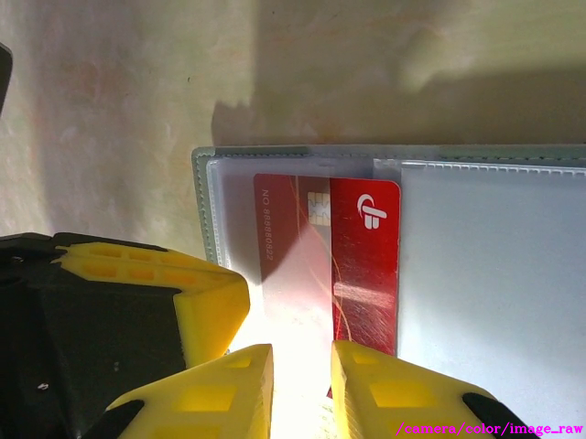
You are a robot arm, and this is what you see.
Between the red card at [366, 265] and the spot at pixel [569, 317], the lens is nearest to the spot at pixel [569, 317].
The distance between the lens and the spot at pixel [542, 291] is 3.4 inches.
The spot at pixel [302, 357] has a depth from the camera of 5.5 inches.
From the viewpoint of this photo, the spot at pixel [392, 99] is 4.1 inches away.
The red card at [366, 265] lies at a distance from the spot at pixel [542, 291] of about 1.8 inches.
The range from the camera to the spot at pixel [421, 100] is 3.9 inches.
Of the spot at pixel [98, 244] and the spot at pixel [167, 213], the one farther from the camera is the spot at pixel [167, 213].
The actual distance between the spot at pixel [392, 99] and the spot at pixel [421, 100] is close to 0.3 inches.
